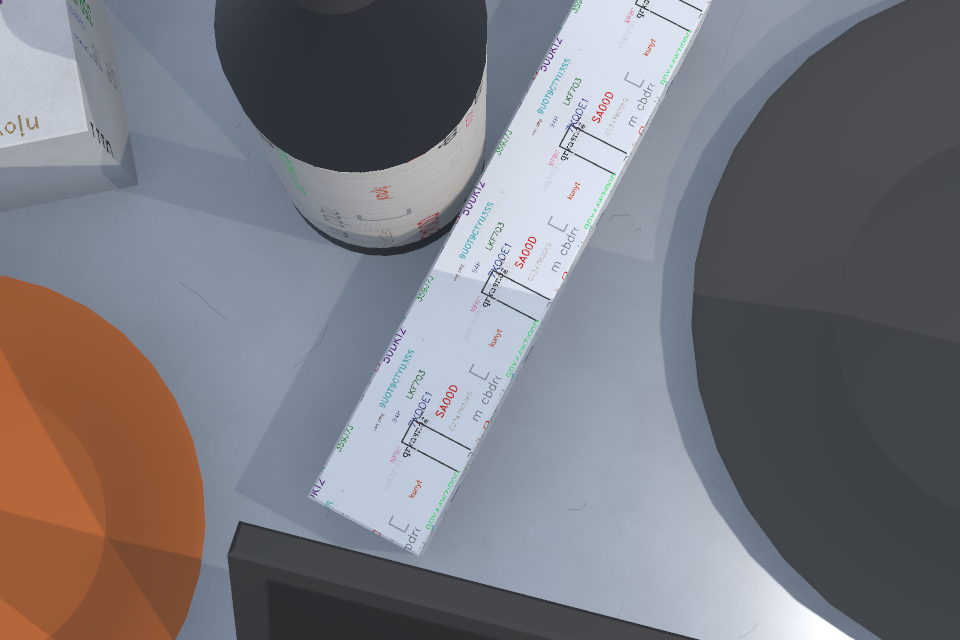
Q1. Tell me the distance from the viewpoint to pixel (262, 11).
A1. Around 0.381 meters.

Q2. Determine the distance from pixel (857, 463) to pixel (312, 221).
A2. Estimated: 0.195 meters.

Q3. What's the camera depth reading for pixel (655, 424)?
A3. It's 0.538 meters away.

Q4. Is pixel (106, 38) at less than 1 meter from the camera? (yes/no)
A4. Yes

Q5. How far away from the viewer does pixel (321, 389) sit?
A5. Roughly 0.539 meters.

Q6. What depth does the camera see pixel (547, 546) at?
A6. Close to 0.532 meters.

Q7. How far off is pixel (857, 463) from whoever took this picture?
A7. It's roughly 0.529 meters from the lens.

